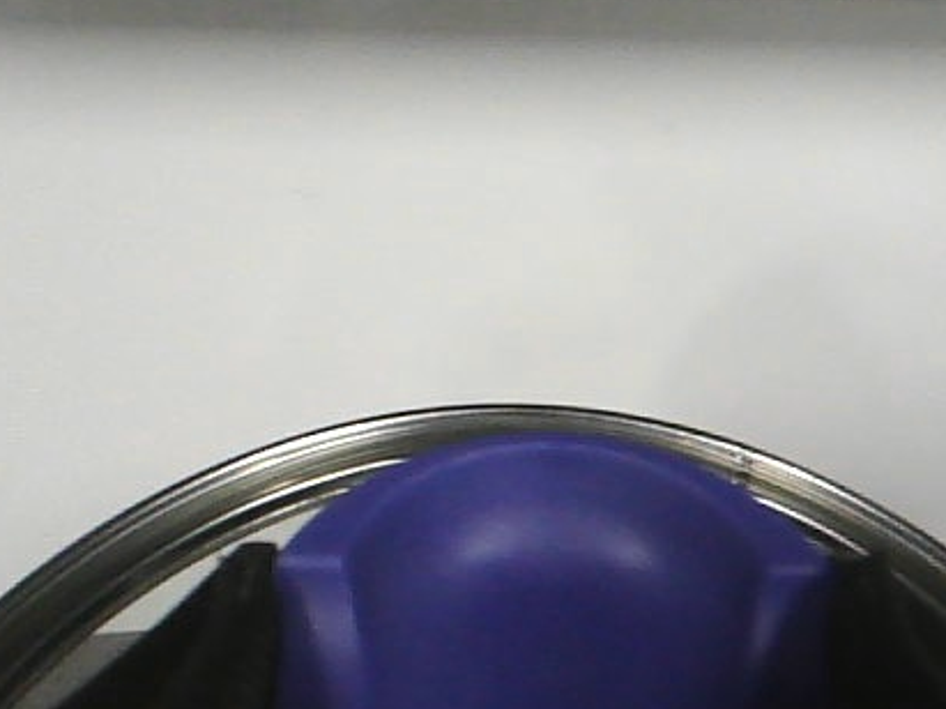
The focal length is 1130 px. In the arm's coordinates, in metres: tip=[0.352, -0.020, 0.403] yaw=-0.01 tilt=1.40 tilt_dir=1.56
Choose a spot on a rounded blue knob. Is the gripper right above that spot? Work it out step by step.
Rounded blue knob: pixel (548, 684)
Spot straight below the gripper: (556, 629)
Offset right in the picture ≈ -0.001 m
Offset up in the picture ≈ -0.005 m
Picture right, in the arm's axes = (cos(yaw), sin(yaw)) = (cos(-0.01), sin(-0.01)) = (1.000, -0.010)
Picture up, in the arm's axes = (-sin(yaw), cos(yaw)) = (0.010, 1.000)
Move = offset right · picture right + offset up · picture up = -0.001 · (1.000, -0.010) + (-0.005) · (0.010, 1.000) = (-0.001, -0.005) m
New position = tip + move = (0.352, -0.020) + (-0.001, -0.005) = (0.351, -0.025) m
Length of the move = √((-0.001)² + (-0.005)²) = 0.005 m
Lined up (within 0.02 m)? 0.005 < 0.02, so yes
